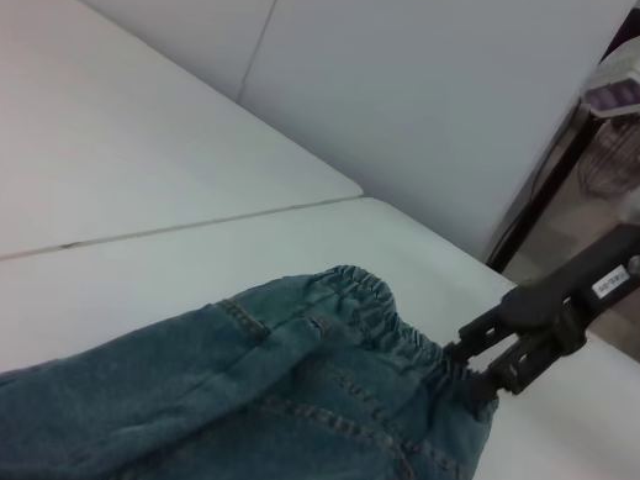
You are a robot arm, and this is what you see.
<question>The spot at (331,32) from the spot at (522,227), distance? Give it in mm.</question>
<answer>1031 mm</answer>
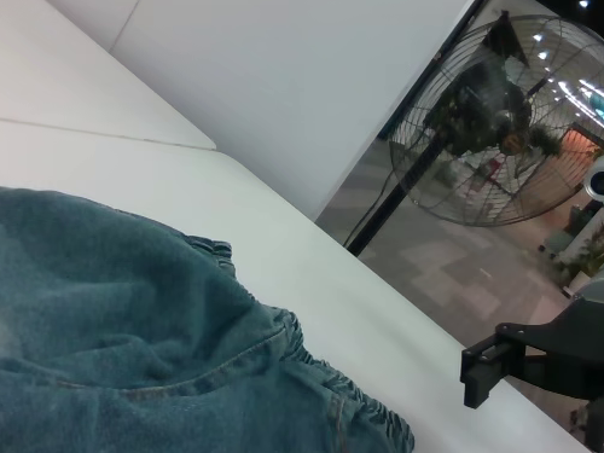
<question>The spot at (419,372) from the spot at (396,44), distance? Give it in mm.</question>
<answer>431 mm</answer>
